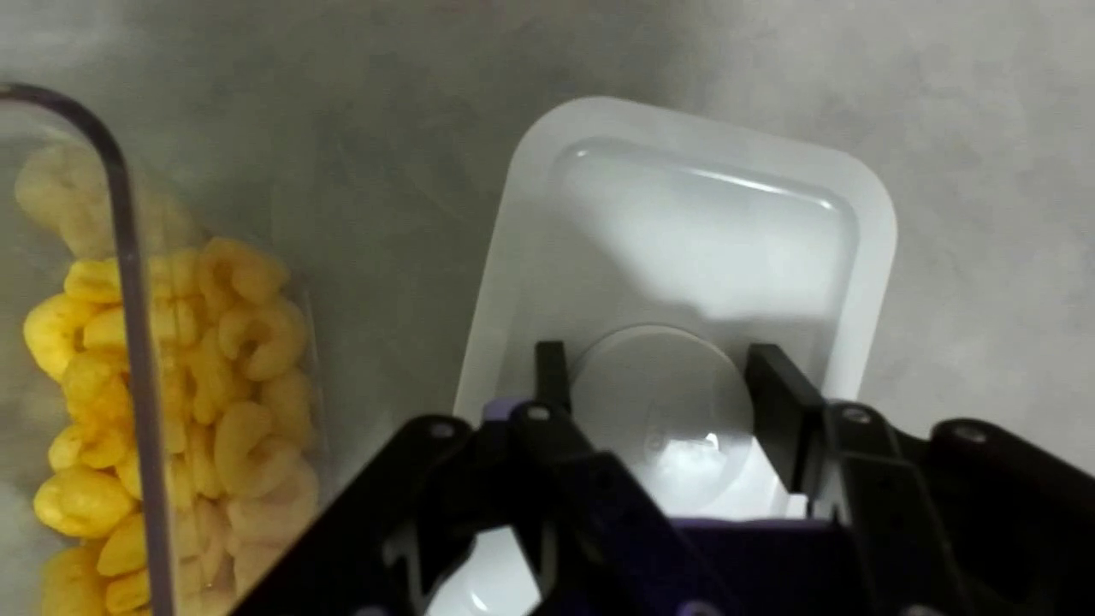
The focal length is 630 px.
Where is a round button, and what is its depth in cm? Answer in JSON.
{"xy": [658, 411], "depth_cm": 16.8}
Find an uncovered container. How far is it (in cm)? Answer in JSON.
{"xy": [139, 342], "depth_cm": 16.3}
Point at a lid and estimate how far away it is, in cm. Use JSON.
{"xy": [718, 231], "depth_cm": 17.2}
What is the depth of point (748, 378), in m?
0.167
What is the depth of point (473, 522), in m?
0.117
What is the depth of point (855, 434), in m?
0.119
